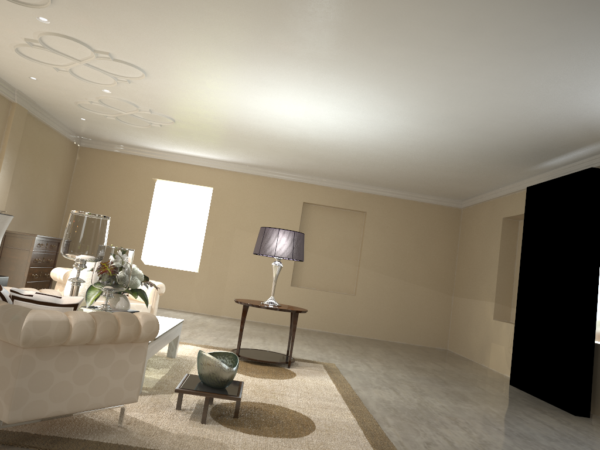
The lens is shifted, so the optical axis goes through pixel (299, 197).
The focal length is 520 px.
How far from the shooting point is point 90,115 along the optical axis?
650cm

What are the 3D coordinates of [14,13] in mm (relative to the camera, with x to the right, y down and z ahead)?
(-2089, -1342, 3795)

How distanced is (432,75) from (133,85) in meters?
2.90

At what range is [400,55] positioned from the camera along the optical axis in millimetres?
3514

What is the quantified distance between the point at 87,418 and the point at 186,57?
2.74 metres

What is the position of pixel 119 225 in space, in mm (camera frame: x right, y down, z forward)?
(-2787, 442, 8001)

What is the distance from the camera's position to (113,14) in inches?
140

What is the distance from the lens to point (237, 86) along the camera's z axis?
4.61 meters

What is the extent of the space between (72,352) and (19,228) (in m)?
5.33

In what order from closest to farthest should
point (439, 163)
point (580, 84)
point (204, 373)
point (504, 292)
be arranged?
point (204, 373) → point (580, 84) → point (439, 163) → point (504, 292)

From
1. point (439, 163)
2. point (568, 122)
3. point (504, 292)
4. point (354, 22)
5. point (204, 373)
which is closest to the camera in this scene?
point (204, 373)

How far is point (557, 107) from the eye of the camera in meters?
3.98

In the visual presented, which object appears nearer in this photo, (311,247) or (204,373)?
(204,373)

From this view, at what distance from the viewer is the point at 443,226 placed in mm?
8347

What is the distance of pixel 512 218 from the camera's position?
22.3 feet

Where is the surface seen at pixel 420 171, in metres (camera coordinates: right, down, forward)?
(1.59, -0.33, 6.82)

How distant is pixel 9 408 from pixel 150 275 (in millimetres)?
6264

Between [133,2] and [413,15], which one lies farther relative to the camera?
[133,2]

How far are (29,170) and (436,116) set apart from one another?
511 cm

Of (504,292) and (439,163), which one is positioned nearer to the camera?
(439,163)

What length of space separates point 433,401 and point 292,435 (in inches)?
72.3

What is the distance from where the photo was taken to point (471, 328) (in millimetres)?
7329

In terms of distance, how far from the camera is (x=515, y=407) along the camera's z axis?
4.31 metres
